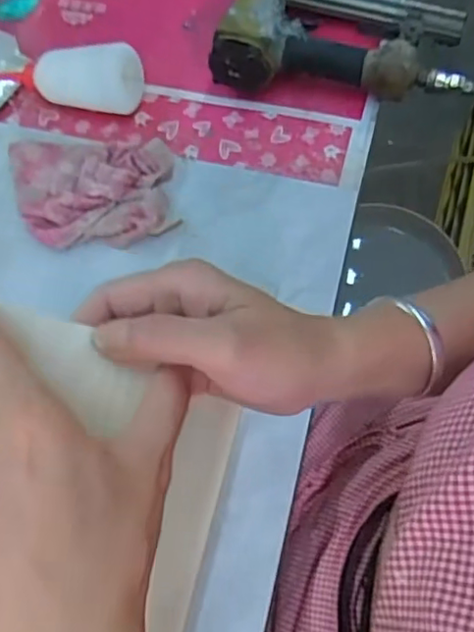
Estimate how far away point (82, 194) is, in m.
0.551
